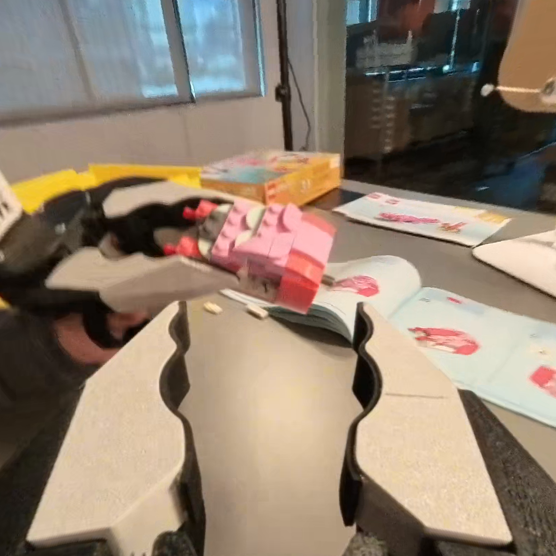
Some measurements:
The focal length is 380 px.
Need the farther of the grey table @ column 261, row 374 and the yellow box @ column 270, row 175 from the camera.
yellow box

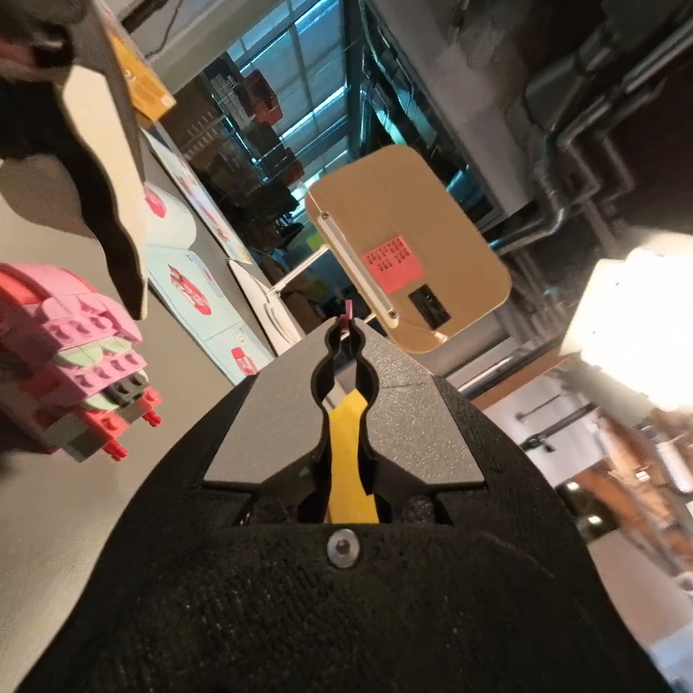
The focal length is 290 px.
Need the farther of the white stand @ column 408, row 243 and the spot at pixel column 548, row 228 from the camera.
spot at pixel column 548, row 228

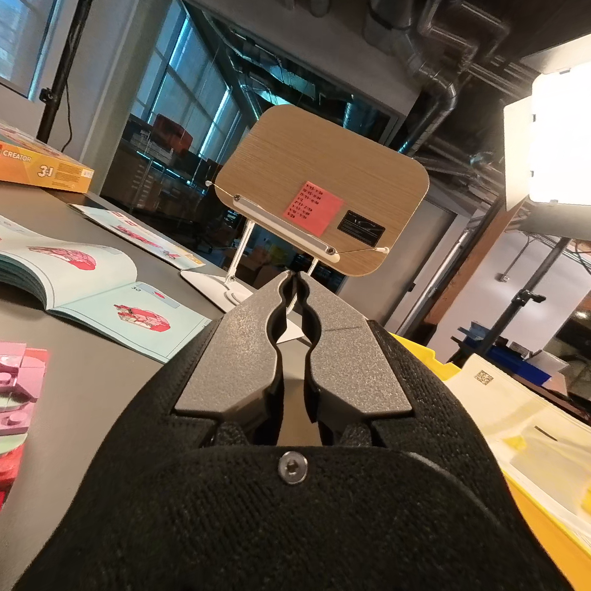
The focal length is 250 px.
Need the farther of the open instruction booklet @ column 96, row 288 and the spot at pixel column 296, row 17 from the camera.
spot at pixel column 296, row 17

